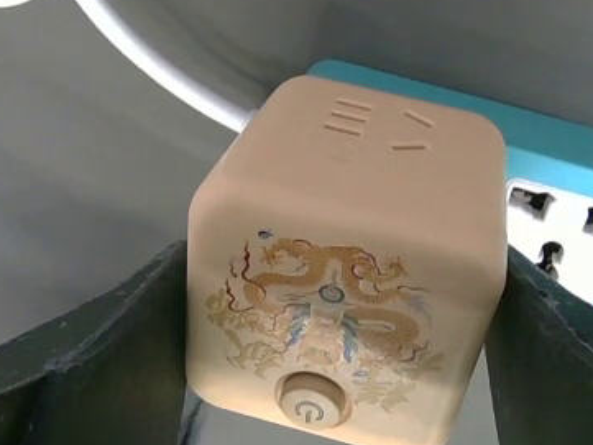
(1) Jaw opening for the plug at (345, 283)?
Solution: Around 56mm, I'd say.
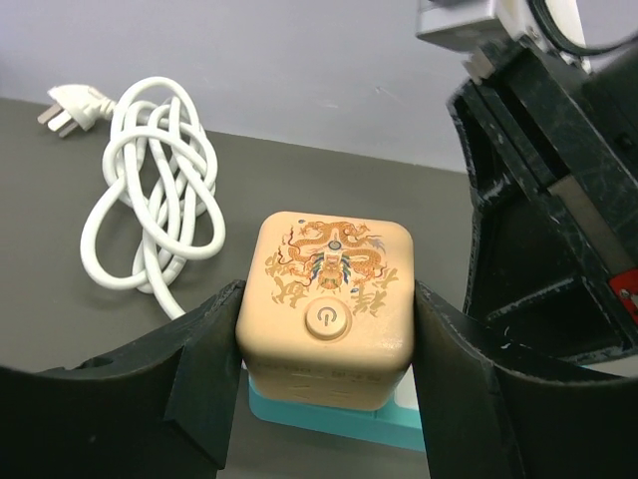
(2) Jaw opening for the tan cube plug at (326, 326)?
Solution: Around 51mm, I'd say.
